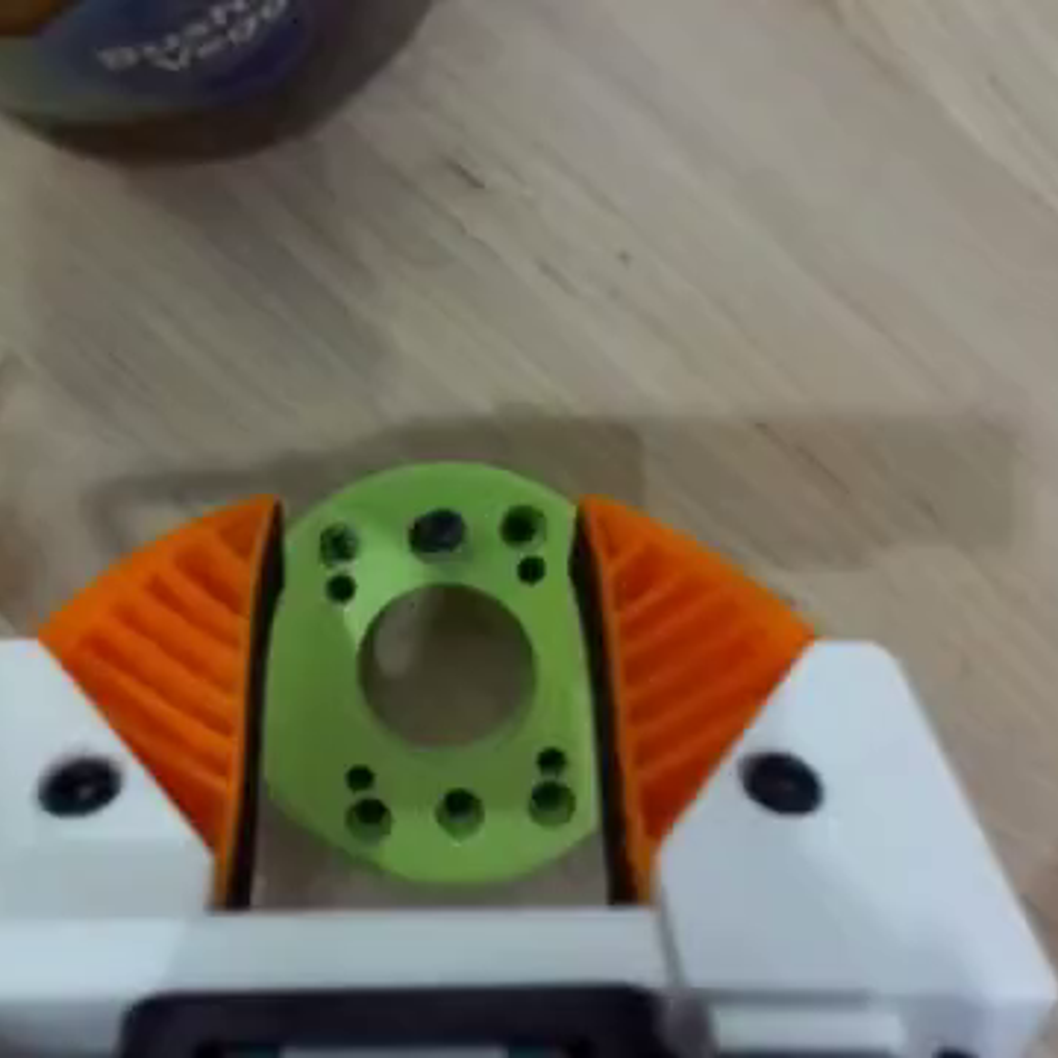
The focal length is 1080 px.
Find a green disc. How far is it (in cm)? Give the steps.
Position in the image: (459, 812)
Edges: (430, 465), (430, 880)
Size in pixels = 880 - 465 = 415 px
Real size: about 8.5 cm
Distance from the camera = focal length * real size / size in pixels = 1080 * 8.5 / 415 = 22.1 cm
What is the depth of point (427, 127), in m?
0.244
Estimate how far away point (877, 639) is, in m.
0.238
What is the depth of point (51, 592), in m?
0.246
